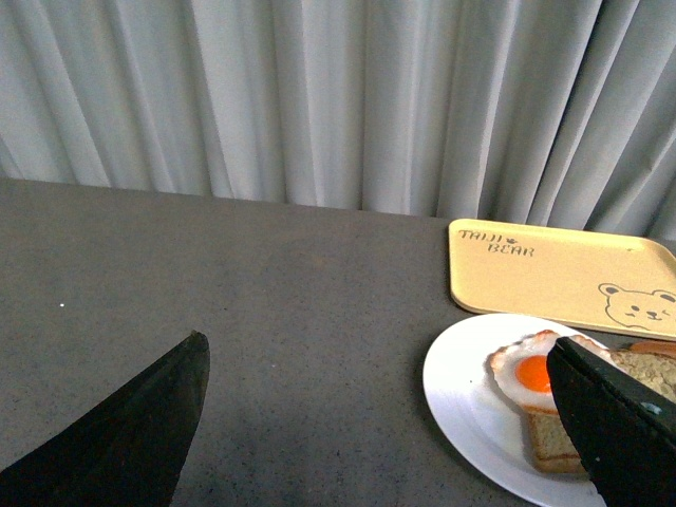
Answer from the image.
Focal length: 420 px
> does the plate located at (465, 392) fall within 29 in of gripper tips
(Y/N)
Y
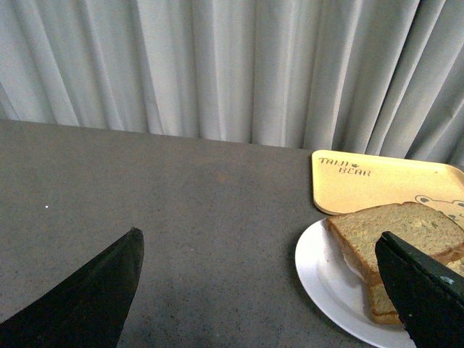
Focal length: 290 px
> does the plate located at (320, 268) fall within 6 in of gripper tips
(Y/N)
N
